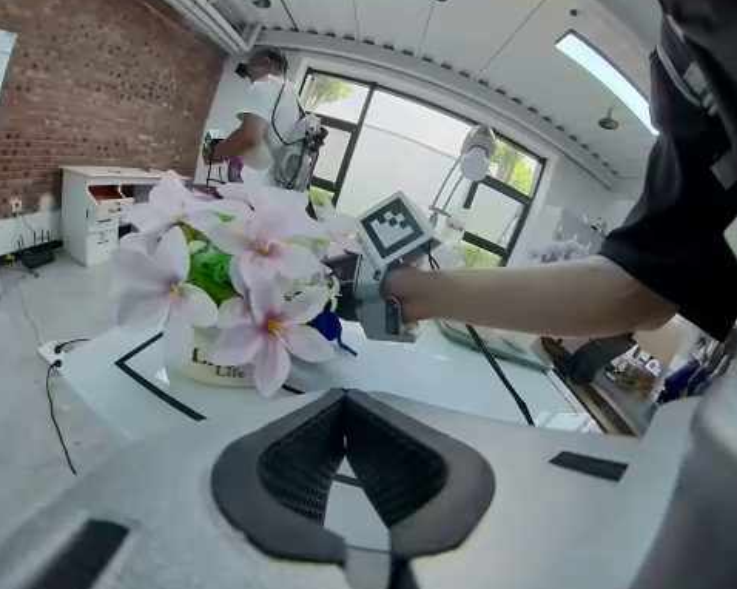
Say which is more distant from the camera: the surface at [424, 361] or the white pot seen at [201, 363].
the surface at [424, 361]
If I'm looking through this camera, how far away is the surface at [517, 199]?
289.0 cm
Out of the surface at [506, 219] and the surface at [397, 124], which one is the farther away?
the surface at [506, 219]
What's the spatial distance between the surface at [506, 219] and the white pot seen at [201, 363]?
371.3 cm
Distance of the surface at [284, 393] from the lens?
22.8 cm
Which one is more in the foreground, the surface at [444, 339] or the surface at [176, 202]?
the surface at [176, 202]
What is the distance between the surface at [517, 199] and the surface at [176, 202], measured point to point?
377.7 cm
